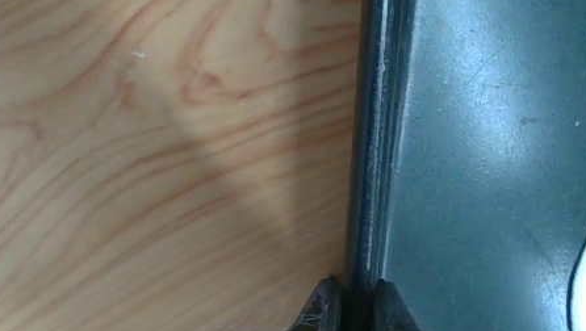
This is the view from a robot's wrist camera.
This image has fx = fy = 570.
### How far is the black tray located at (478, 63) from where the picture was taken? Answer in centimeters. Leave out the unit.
13.7

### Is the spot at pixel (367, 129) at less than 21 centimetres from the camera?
Yes

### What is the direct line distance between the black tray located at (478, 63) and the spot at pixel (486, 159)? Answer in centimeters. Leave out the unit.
2.5

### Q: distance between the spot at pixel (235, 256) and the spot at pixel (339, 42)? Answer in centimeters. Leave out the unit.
5.8

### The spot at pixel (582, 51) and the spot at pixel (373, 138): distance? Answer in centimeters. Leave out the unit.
6.0

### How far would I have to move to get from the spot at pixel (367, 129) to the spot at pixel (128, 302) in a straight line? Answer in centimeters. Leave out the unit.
7.3

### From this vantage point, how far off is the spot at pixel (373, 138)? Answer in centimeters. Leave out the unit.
13.0

